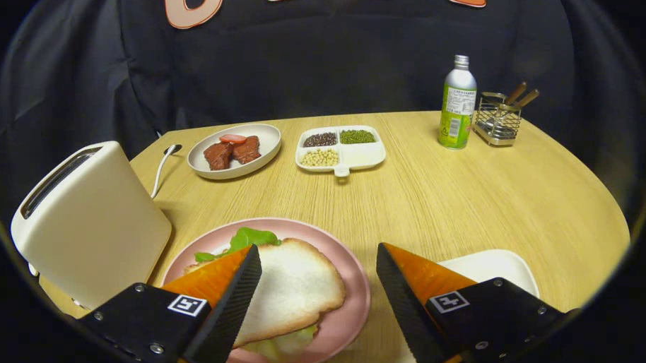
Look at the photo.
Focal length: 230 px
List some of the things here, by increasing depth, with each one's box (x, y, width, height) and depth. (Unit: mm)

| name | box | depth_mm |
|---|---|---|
| green bottle | [438, 54, 39, 95] | 342 |
| metal wire basket | [474, 92, 48, 54] | 375 |
| white divided dish | [295, 125, 91, 52] | 418 |
| brown meat piece | [204, 143, 30, 27] | 434 |
| brown meat piece | [233, 136, 28, 28] | 460 |
| white bowl | [187, 124, 94, 55] | 535 |

